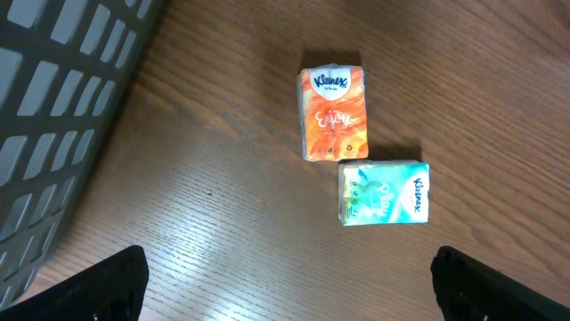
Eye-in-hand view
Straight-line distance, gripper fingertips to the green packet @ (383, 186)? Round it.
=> Around 6 in to the green packet @ (383, 186).
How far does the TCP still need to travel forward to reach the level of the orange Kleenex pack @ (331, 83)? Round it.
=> Around 6 in to go.
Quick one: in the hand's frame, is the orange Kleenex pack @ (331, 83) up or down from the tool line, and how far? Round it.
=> The gripper should go 1 in up.
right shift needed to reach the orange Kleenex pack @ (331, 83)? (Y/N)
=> Y.
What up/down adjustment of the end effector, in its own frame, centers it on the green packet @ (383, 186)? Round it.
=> Move the gripper 2 in down.
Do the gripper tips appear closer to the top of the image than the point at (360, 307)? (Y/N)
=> Y.
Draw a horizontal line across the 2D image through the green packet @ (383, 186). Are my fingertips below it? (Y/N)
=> Y.
